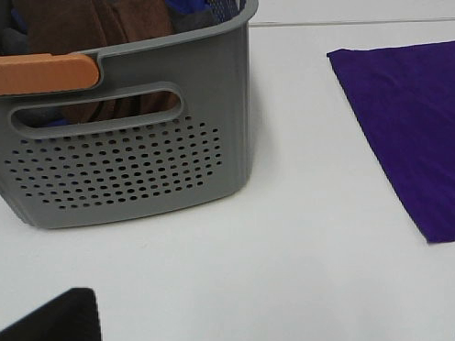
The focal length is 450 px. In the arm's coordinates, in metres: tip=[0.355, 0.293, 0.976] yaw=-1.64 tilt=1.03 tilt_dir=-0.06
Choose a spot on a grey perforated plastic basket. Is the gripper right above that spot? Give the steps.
Grey perforated plastic basket: at (127, 156)
Where the gripper would land: below the picture
Offset right in the picture ≈ -0.125 m
Offset up in the picture ≈ 0.211 m
Picture right, in the arm's axes = (cos(yaw), sin(yaw)) = (cos(-1.64), sin(-1.64)) = (-0.069, -0.998)
Picture up, in the arm's axes = (-sin(yaw), cos(yaw)) = (0.998, -0.069)
Move = offset right × picture right + offset up × picture up = -0.125 × (-0.069, -0.998) + 0.211 × (0.998, -0.069) = (0.219, 0.110) m
Target = tip + move = (0.355, 0.293) + (0.219, 0.110) = (0.574, 0.403) m
Length of the move = √(0.219² + 0.110²) = 0.245 m
Lined up (within 0.02 m)? 0.245 ≥ 0.02, so no
